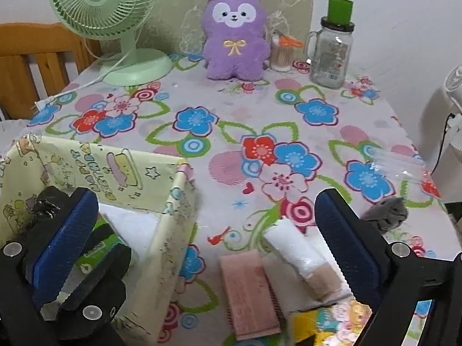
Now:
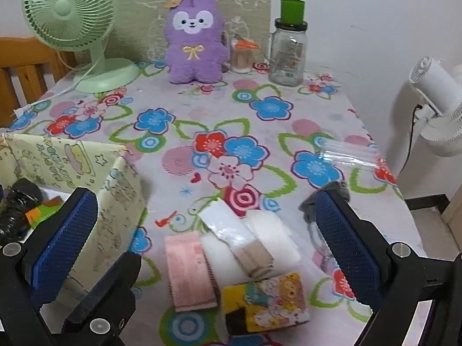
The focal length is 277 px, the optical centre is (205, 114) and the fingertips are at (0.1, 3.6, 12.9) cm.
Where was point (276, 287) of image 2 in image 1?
[346, 311]
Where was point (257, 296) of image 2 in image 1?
[327, 322]
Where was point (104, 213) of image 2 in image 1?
[168, 243]
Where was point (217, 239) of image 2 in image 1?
[283, 262]
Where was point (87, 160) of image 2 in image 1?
[135, 172]
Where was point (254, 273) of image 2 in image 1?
[325, 298]
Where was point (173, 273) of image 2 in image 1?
[234, 298]
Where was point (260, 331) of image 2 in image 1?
out of view
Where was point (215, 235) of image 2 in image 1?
[281, 257]
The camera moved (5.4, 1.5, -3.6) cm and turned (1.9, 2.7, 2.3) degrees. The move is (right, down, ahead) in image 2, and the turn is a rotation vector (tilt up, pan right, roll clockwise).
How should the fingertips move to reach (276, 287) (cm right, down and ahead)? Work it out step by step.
Same point in image 1: (346, 311)
Lens distortion: too large to triangulate
Depth ~ 19.8 cm
Right of the camera ~ 6.1 cm
Down from the camera ~ 14.9 cm
Offset = (right, down, depth) - fingertips = (6.1, 14.9, 19.8) - (0.1, 3.6, 12.9) = (6.0, 11.3, 6.9) cm
Between the fingers? no
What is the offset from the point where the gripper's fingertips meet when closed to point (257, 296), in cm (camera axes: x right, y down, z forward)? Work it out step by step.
Same point in image 1: (327, 322)
Lens distortion: too large to triangulate
Depth ~ 19.3 cm
Right of the camera ~ 4.4 cm
Down from the camera ~ 15.4 cm
Offset = (right, down, depth) - fingertips = (4.4, 15.4, 19.3) - (0.1, 3.6, 12.9) = (4.3, 11.8, 6.4) cm
Between the fingers? no
